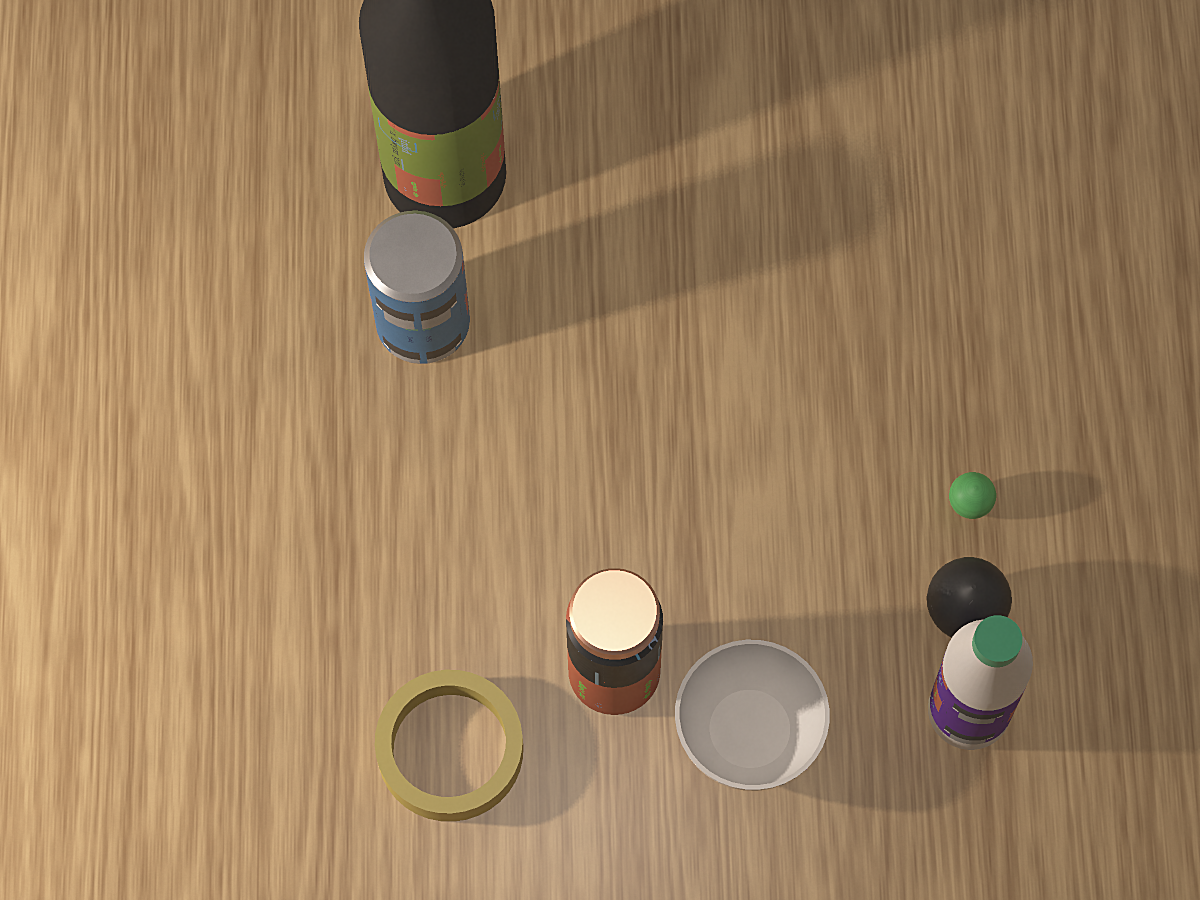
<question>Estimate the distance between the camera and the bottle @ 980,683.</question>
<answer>about 6.5 feet</answer>
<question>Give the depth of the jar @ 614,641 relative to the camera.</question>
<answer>about 6.5 feet</answer>
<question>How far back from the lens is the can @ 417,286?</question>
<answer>about 6.9 feet</answer>
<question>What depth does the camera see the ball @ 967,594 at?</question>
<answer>about 6.9 feet</answer>
